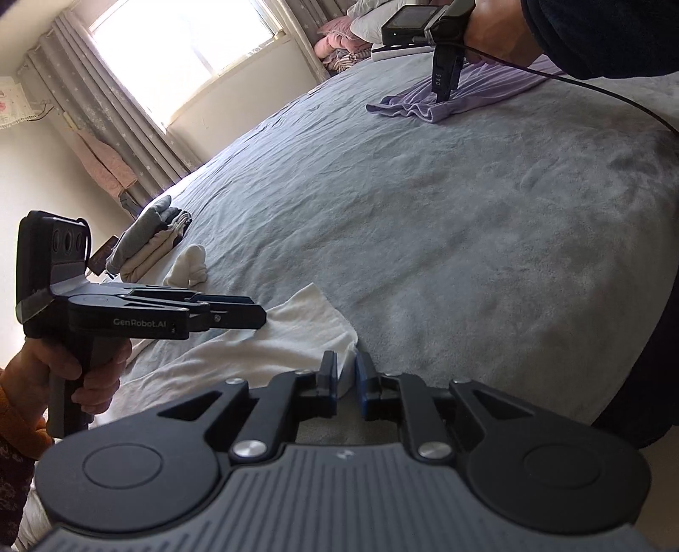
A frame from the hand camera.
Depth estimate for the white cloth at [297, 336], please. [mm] 194
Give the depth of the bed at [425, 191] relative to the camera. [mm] 262
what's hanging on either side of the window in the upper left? those are grey curtains with a dotted pattern.
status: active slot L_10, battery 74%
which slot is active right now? slot L_10
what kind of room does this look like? it looks like a bedroom with a window and curtains.
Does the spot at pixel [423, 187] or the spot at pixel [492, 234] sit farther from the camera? spot at pixel [423, 187]
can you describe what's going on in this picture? people are using black hand-held grippers to handle cloths on a big grey-covered bed, with piles of folded fabric and a bright window behind.
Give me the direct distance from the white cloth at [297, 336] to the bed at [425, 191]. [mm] 165
